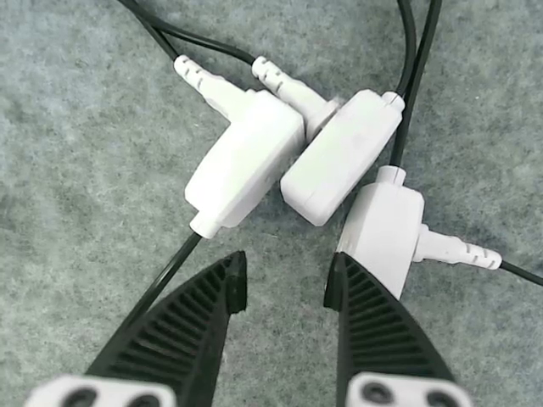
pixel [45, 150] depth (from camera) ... 6.6 inches
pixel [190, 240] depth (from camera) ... 6.2 inches
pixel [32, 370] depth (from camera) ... 6.7 inches
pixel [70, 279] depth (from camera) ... 6.6 inches
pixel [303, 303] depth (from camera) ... 6.6 inches
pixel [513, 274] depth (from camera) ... 6.5 inches
